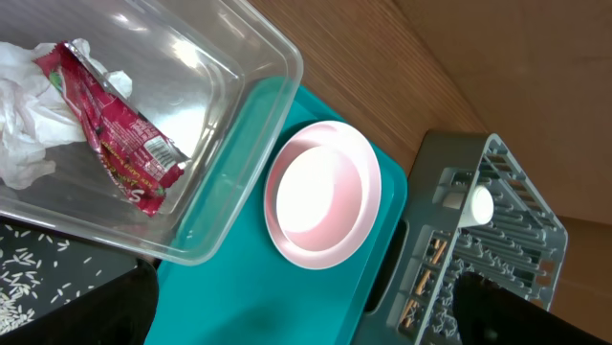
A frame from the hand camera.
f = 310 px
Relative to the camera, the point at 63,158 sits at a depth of 24.9 cm.
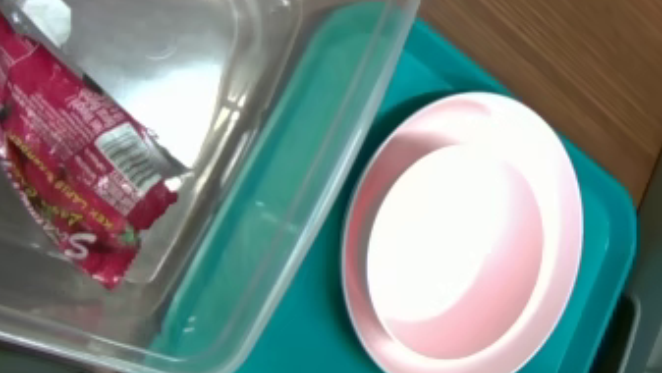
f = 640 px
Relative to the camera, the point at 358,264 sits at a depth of 35.5 cm.
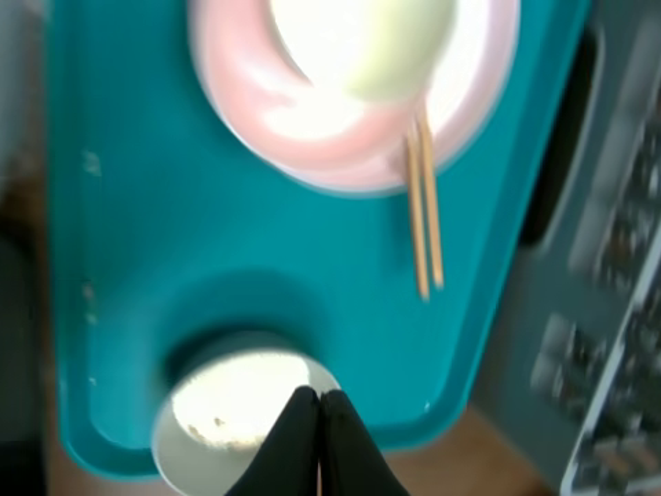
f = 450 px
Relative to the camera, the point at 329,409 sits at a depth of 7.9 cm.
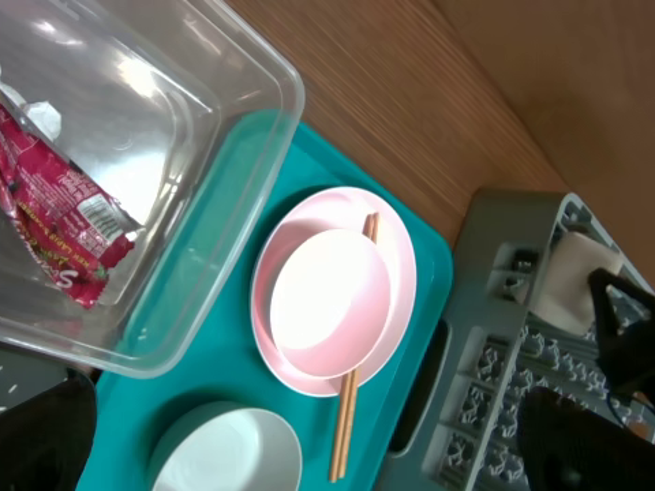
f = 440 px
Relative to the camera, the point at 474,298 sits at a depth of 48.2 cm.
